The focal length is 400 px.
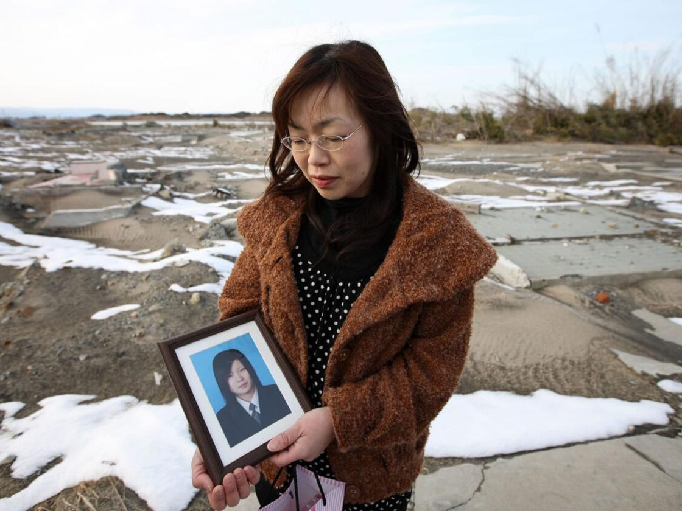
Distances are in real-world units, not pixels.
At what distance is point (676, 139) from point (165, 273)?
59.2ft

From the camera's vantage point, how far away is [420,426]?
1.06m

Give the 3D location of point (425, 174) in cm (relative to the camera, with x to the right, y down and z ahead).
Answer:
(203, -194, 965)

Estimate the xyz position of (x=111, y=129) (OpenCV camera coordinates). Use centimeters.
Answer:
(-1666, -913, 2895)

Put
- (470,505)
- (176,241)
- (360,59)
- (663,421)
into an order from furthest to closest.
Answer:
(176,241)
(663,421)
(470,505)
(360,59)

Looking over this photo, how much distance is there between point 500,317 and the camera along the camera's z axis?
3.41 m

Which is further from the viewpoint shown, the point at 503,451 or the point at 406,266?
the point at 503,451

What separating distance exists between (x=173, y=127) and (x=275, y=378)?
38368mm

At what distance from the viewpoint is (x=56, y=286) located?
13.0 ft

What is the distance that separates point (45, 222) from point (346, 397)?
672 cm

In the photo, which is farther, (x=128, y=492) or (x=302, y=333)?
(x=128, y=492)

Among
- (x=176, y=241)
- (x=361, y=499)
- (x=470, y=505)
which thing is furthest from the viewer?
(x=176, y=241)

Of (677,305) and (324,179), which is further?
(677,305)

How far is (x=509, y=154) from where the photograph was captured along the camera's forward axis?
43.7 feet

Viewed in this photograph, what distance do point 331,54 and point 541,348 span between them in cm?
286

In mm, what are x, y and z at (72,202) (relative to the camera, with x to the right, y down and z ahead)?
(-4619, -907, 6854)

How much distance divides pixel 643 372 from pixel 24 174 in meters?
11.9

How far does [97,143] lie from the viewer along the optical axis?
1885 centimetres

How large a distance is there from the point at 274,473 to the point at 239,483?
0.42 metres

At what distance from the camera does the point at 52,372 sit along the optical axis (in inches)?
110

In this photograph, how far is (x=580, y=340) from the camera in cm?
311

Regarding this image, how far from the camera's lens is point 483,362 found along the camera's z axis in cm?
293

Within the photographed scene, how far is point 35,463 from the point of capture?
2.08 m
